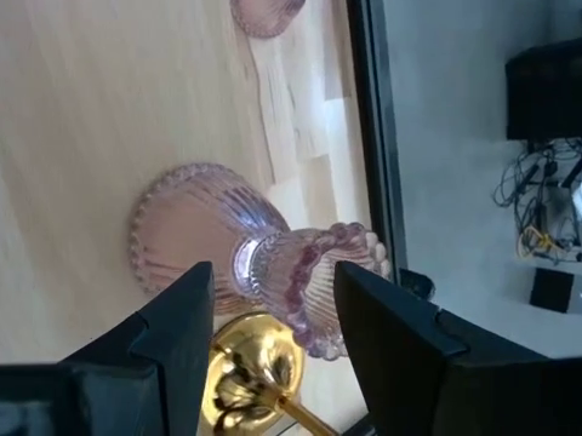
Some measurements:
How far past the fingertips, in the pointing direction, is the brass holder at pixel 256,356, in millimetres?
59 millimetres.

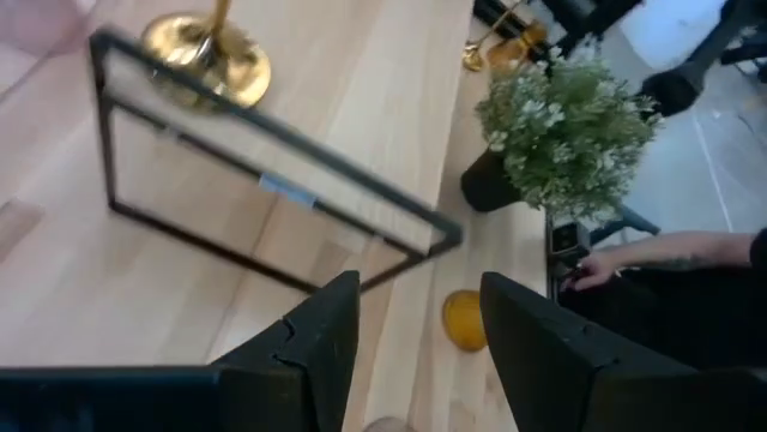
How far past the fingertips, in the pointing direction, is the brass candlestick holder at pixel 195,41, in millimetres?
113 millimetres.

